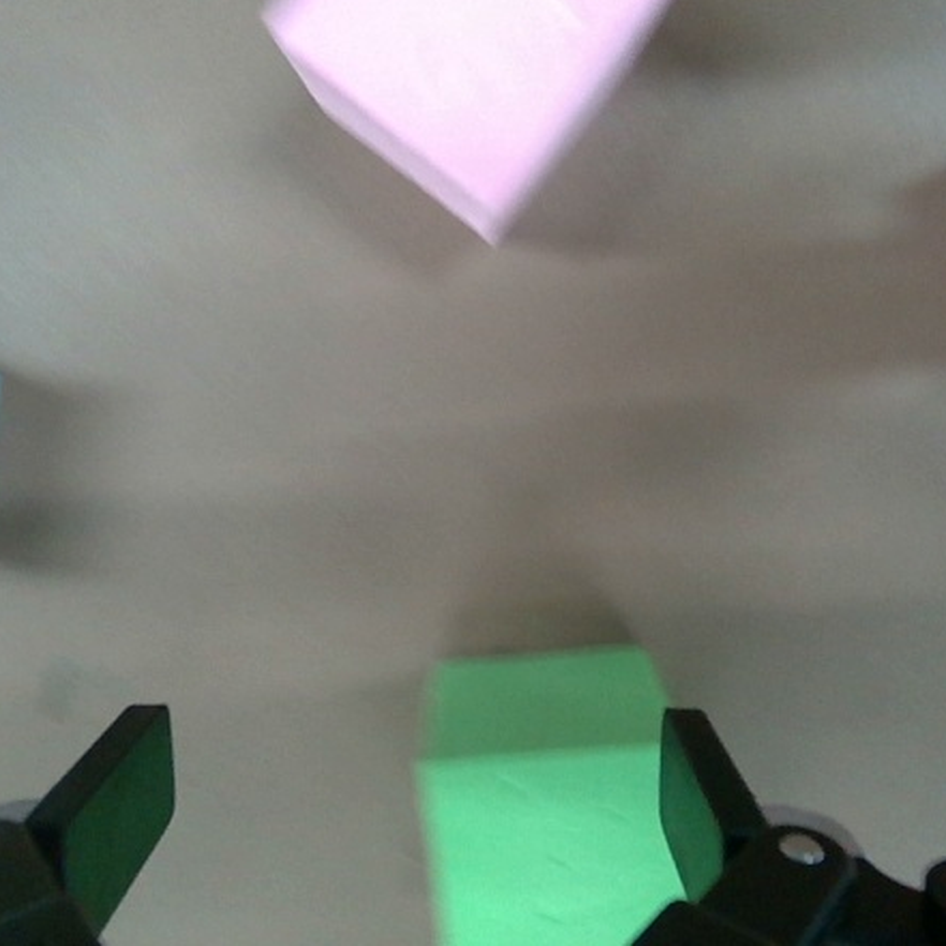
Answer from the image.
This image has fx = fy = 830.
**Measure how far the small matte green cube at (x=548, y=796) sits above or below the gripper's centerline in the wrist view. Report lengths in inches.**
down 0.9

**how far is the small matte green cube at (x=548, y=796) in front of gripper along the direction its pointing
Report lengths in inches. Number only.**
1.0

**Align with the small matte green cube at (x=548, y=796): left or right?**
right

